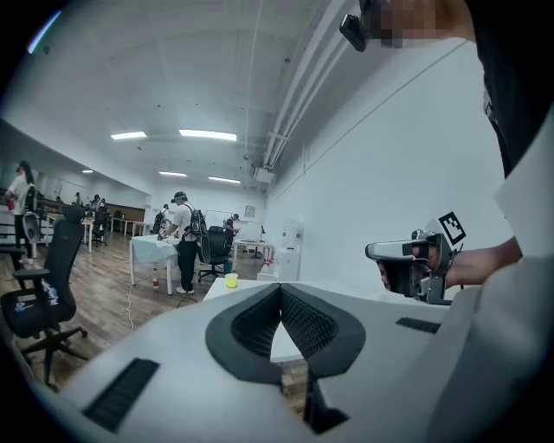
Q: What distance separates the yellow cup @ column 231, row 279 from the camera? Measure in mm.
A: About 684 mm
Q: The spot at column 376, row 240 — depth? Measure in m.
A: About 0.771 m
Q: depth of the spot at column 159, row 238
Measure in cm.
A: About 161.7 cm
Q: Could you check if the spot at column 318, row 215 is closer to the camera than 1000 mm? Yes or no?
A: No
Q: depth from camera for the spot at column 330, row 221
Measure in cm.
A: About 132.7 cm
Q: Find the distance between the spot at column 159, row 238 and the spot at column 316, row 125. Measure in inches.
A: About 121.3 in
